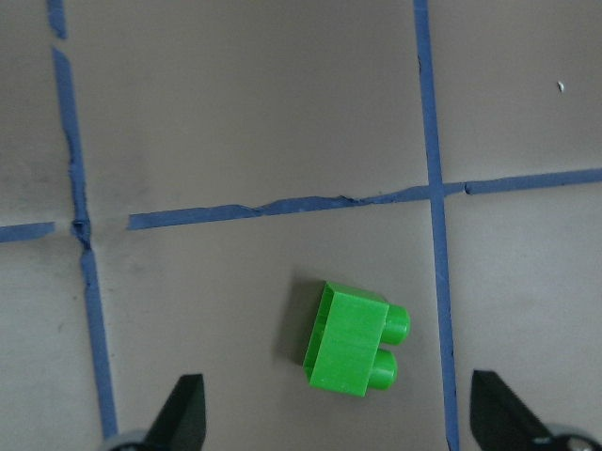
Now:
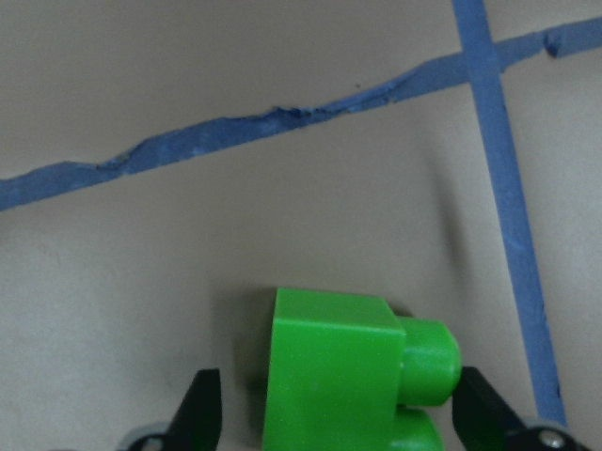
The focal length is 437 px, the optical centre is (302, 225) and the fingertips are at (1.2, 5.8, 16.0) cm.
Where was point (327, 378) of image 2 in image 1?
[352, 322]
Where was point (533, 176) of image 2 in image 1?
[453, 246]
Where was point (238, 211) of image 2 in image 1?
[315, 241]
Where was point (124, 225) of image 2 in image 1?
[259, 239]
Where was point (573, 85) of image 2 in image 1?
[475, 207]
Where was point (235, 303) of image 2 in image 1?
[304, 286]
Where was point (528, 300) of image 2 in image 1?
[443, 305]
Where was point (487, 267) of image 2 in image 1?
[426, 285]
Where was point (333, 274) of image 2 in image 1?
[354, 279]
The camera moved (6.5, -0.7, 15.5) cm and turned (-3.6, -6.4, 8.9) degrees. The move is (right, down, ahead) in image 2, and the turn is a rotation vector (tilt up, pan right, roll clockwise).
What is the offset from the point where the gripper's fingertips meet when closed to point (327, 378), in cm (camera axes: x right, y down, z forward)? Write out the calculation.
Match in image 1: (352, 322)
Lens distortion: small
Corrected for the turn = (352, 322) rotated by (3.6, 6.4, -8.9) degrees = (414, 283)
Disparity in y = 283 − 378 = -95 px
Pixels from centre = 283 − 225 = 58 px
Depth = (focal length × move down − pixels from centre × move ahead) / disparity = (437 × (-0.7) − 58 × 15.5) / (-95) = (-305.9 − 899) / (-95) = -1204.9 / (-95) = 12.7 cm
Right of the camera = (x − centre x) × depth / focal length = (327 − 302) × 12.7 / 437 = 0.7 cm
Down from the camera = (y − centre y) × depth / focal length = (378 − 225) × 12.7 / 437 = 4.4 cm
Offset = (right, down, depth) − fingertips = (0.7, 4.4, 12.7) − (1.2, 5.8, 16.0) = (-0.5, -1.4, -3.3) cm
If I closed now, would that point be between the fingertips? maybe
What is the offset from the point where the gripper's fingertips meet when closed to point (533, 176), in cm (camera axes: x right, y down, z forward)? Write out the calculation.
Match in image 1: (453, 246)
Lens distortion: small
Corrected for the turn = (453, 246) rotated by (3.6, 6.4, -8.9) degrees = (509, 190)
Disparity in x = 509 − 533 = -24 px
Pixels from centre = 509 − 302 = 207 px
Depth = (focal length × move right − pixels from centre × move ahead) / disparity = (437 × 6.5 − 207 × 15.5) / (-24) = (2840.5 − 3208.5) / (-24) = -368 / (-24) = 15.3 cm
Right of the camera = (x − centre x) × depth / focal length = (533 − 302) × 15.3 / 437 = 8.1 cm
Down from the camera = (y − centre y) × depth / focal length = (176 − 225) × 15.3 / 437 = -1.7 cm
Offset = (right, down, depth) − fingertips = (8.1, -1.7, 15.3) − (1.2, 5.8, 16.0) = (6.9, -7.5, -0.7) cm
If I closed now, would that point be between the fingertips? no
